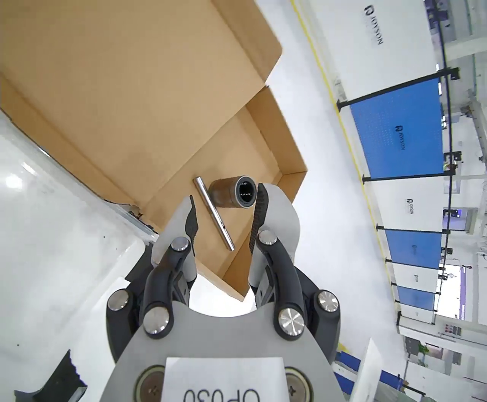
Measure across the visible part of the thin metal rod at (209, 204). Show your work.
Real size ≈ 14.8 cm
Edge pixels: (196, 177), (233, 251)
Size in the image = √((233 − 196)² + (251 − 177)²) = 83 px
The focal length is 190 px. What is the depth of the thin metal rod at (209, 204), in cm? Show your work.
Depth = focal length × real size ÷ size in the image = 190 × 14.8 ÷ 83 = 33.9 cm
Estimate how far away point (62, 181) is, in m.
0.20
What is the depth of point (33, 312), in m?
0.18
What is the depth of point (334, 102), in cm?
221.4
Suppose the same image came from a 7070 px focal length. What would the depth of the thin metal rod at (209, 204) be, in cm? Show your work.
Depth = focal length × real size ÷ size in the image = 7070 × 14.8 ÷ 83 = 1260.7 cm
